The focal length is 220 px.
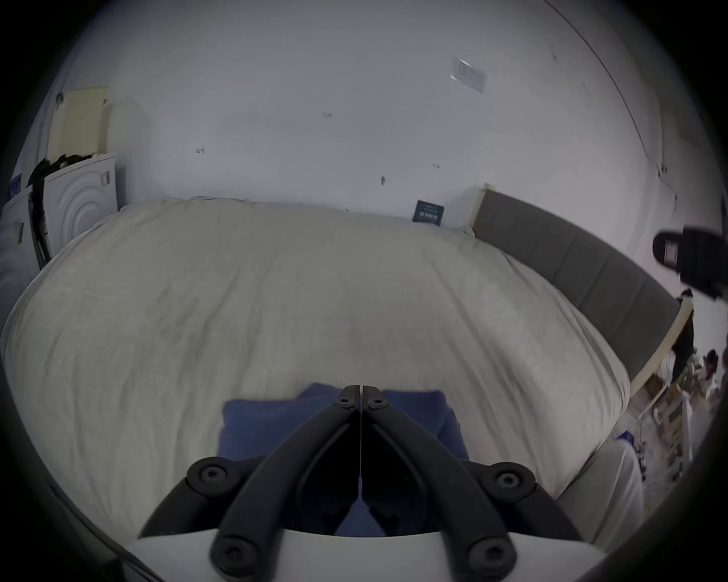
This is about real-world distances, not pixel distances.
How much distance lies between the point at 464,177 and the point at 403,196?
400mm

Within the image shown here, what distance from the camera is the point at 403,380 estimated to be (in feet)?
0.867

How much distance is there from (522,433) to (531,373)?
0.468 feet

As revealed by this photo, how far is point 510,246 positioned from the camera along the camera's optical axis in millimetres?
841

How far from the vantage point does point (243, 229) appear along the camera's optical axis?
552 millimetres

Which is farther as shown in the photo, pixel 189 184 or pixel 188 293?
pixel 189 184

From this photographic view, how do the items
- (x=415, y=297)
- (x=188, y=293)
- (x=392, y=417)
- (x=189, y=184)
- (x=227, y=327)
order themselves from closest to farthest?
1. (x=392, y=417)
2. (x=227, y=327)
3. (x=188, y=293)
4. (x=415, y=297)
5. (x=189, y=184)

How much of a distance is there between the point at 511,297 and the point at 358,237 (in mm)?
499

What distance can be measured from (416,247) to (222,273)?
565 millimetres

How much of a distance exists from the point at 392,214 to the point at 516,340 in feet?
3.067

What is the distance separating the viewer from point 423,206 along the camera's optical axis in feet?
3.705

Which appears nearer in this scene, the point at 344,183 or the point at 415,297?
the point at 415,297

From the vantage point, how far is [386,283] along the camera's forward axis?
17.89 inches

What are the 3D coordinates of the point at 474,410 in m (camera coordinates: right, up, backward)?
(0.148, -0.160, -0.239)

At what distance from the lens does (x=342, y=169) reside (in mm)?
954

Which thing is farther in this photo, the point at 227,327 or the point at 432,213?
the point at 432,213

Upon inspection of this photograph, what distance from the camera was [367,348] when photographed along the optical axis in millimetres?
299

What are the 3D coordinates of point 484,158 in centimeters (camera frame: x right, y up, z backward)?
(70.9, 79.2, -99.3)

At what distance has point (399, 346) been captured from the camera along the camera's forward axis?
0.313 metres

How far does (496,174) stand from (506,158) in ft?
0.477

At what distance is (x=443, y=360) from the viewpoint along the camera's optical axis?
307mm

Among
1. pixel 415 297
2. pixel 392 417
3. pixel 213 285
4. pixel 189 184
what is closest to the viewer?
pixel 392 417

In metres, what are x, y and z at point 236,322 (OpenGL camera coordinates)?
(-0.185, -0.043, -0.276)
